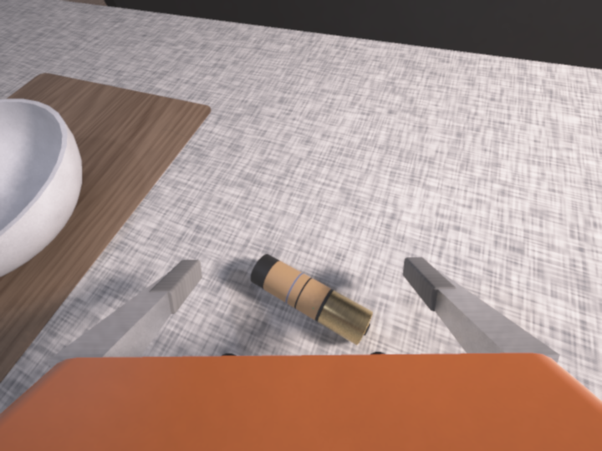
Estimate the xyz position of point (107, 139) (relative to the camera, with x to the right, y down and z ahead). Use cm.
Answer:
(-16.6, -7.3, 23.0)

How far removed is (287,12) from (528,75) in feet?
1.397

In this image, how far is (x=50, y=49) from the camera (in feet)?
1.039

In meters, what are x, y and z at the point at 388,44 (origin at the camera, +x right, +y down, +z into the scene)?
(0.088, -0.182, 0.269)

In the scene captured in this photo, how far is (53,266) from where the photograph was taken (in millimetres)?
173

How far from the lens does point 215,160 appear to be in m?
0.209

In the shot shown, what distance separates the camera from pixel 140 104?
0.821 ft

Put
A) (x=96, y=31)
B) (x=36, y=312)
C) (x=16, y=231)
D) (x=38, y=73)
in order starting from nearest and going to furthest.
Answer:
(x=16, y=231), (x=36, y=312), (x=38, y=73), (x=96, y=31)

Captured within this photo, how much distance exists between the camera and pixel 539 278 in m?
0.148

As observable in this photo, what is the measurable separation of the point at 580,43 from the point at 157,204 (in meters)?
0.580

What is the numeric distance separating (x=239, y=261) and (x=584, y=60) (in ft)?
1.856

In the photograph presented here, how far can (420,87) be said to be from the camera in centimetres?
23.4

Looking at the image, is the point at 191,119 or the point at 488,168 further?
the point at 191,119

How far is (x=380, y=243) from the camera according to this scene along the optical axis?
16.5cm

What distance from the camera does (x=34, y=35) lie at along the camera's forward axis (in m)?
0.338

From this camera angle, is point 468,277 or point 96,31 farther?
point 96,31

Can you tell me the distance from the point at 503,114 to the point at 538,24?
0.308 m
